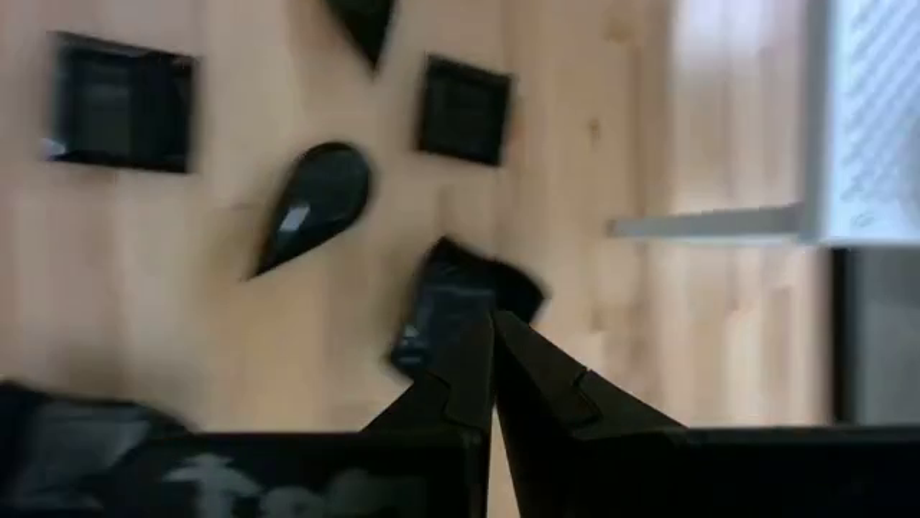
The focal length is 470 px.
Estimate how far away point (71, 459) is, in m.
0.22
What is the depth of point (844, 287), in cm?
46.7
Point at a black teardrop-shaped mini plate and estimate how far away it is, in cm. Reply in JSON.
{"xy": [321, 206], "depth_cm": 27.0}
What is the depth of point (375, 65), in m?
0.29
